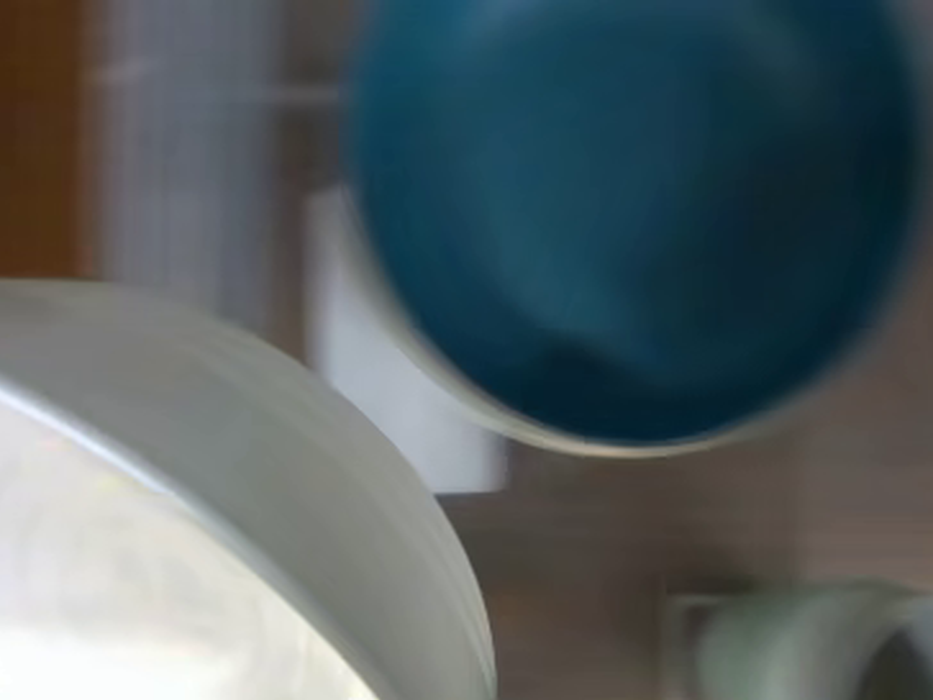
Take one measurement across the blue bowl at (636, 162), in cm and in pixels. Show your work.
Physical size ≈ 20.2 cm
Edges: (362, 224), (913, 224)
Apparent size = 913 - 362 = 551 px
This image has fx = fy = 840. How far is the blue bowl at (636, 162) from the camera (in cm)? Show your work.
Distance from the camera = focal length * physical size / apparent size = 840 * 20.2 / 551 = 30.8 cm
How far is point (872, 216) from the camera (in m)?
0.308
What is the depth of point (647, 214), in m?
0.332
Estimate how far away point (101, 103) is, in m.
0.336
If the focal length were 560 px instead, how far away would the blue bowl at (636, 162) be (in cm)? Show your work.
Distance from the camera = focal length * physical size / apparent size = 560 * 20.2 / 551 = 20.5 cm
